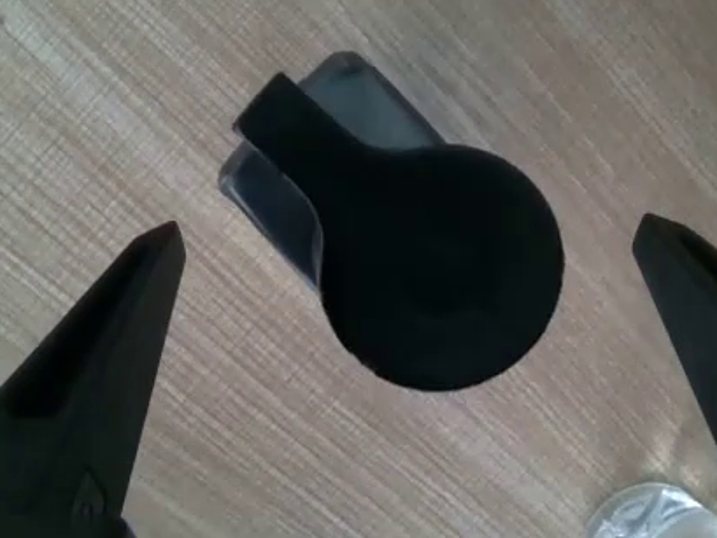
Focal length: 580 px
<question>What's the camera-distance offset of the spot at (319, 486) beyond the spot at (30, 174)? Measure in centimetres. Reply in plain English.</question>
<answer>The extra depth of the spot at (319, 486) over the spot at (30, 174) is 3.4 centimeters.</answer>
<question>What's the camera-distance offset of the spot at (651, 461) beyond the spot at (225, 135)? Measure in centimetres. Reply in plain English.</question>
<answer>The extra depth of the spot at (651, 461) over the spot at (225, 135) is 4.6 centimeters.</answer>
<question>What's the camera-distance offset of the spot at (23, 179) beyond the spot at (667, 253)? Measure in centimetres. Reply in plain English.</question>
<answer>The extra depth of the spot at (23, 179) over the spot at (667, 253) is 8.2 centimeters.</answer>
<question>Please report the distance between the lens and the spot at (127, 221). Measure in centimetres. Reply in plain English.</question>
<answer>The camera is separated from the spot at (127, 221) by 19.5 centimeters.</answer>
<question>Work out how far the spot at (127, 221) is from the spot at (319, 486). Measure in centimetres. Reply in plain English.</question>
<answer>From the spot at (127, 221) to the spot at (319, 486) it is 12.2 centimeters.</answer>
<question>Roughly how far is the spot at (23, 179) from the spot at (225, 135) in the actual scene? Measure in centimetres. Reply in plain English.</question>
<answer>The spot at (23, 179) and the spot at (225, 135) are 6.8 centimeters apart.</answer>
